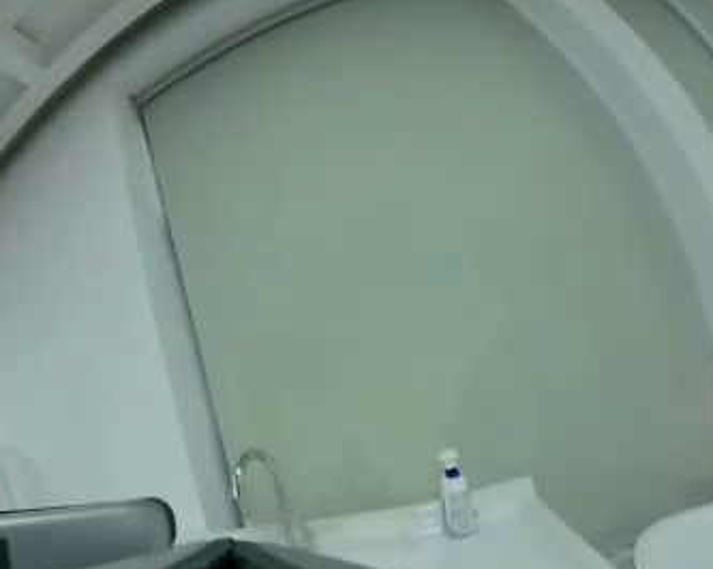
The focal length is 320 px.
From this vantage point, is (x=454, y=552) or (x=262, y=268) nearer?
(x=454, y=552)

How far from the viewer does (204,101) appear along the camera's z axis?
3.748 ft

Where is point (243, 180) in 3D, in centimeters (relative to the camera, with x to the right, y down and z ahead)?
(-33.7, -34.2, 101.1)

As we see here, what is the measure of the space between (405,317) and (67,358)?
3.451 feet

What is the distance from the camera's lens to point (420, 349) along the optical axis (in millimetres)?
823

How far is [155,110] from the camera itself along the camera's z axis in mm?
1178

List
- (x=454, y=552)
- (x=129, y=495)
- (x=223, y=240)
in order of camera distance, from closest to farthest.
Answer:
(x=454, y=552)
(x=129, y=495)
(x=223, y=240)

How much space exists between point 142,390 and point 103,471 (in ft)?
1.032

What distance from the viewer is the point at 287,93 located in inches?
43.08

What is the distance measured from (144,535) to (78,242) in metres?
1.200

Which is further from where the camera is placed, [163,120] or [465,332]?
[163,120]

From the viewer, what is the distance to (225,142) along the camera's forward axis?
106.7cm

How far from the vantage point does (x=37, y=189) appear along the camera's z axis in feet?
3.246

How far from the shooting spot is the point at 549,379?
78.3cm

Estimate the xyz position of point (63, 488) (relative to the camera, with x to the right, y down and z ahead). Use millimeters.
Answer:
(-955, 636, 625)

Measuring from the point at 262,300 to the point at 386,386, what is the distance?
410 millimetres

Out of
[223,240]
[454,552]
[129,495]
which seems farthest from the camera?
[223,240]

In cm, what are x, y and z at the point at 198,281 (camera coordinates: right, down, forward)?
(-47.6, -3.0, 93.2)

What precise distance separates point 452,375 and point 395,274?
0.288m

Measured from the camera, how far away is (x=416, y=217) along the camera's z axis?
0.923 metres

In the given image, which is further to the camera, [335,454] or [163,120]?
[163,120]

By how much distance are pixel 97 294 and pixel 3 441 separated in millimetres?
857

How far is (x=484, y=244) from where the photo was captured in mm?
887
